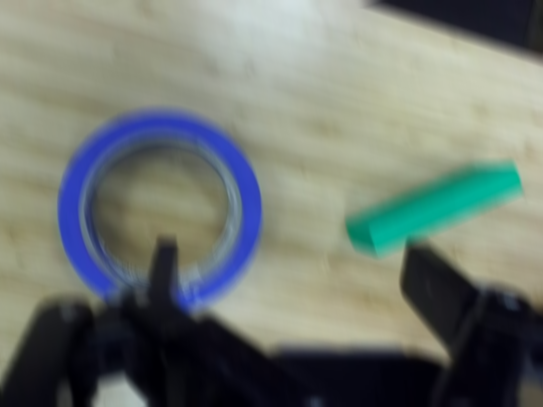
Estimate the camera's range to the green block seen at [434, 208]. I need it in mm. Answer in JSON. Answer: {"estimate_mm": 221}
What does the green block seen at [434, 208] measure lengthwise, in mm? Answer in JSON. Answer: {"estimate_mm": 95}
